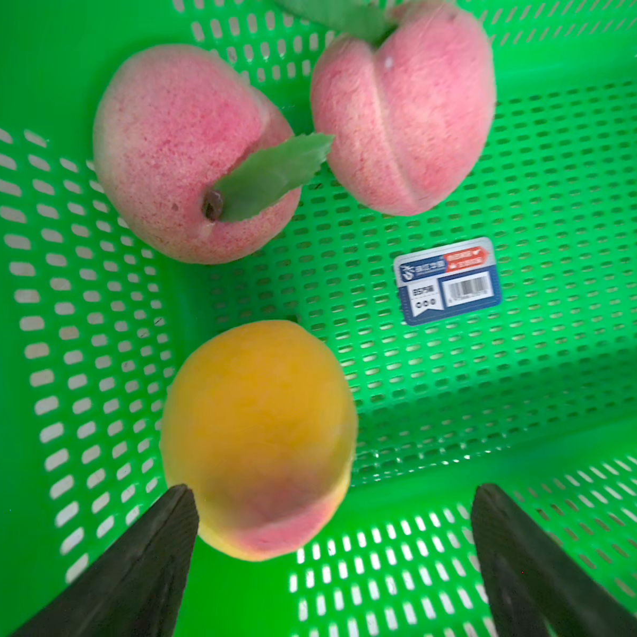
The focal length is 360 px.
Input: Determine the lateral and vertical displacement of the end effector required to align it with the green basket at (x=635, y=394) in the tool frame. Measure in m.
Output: 0.170 meters to the right, then 0.041 meters down.
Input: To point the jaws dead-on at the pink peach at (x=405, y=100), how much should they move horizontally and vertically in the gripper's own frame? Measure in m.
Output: 0.025 meters to the right, then 0.092 meters up.
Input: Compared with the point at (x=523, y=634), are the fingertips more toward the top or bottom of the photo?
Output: Top.
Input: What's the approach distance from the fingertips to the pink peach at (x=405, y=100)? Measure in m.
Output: 0.069 meters.
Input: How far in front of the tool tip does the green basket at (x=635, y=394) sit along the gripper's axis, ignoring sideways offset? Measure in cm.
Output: 9.3 centimeters.
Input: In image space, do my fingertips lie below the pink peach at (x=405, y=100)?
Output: Yes.
